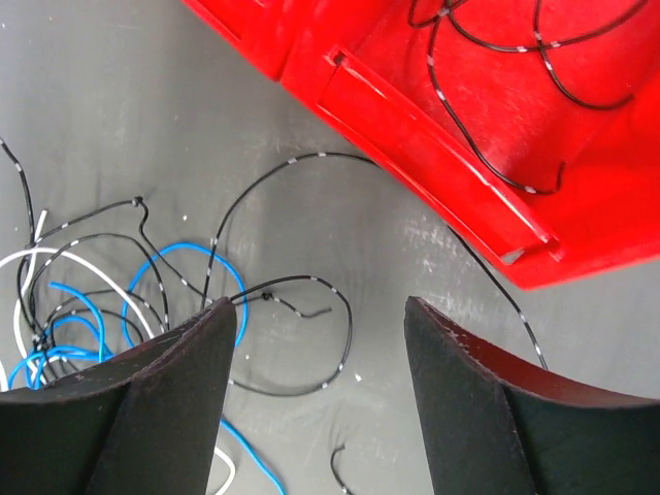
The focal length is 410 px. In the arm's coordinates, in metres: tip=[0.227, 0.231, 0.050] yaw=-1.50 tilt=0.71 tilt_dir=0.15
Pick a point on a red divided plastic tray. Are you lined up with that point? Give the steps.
Red divided plastic tray: pixel (352, 57)
Going straight down, the gripper lands at: (326, 280)
Gap right in the image ≈ 0.011 m
Gap up in the image ≈ 0.082 m
Image right, in the arm's axes = (cos(yaw), sin(yaw)) = (cos(-1.50), sin(-1.50)) = (0.071, -0.997)
Image up, in the arm's axes = (-sin(yaw), cos(yaw)) = (0.997, 0.071)
Move = gap right × image right + gap up × image up = 0.011 × (0.071, -0.997) + 0.082 × (0.997, 0.071) = (0.083, -0.005) m
Target = tip + move = (0.227, 0.231) + (0.083, -0.005) = (0.310, 0.226) m
Distance to move = √(0.083² + (-0.005)²) = 0.083 m
Lined up (within 0.02 m)? 0.083 ≥ 0.02, so no
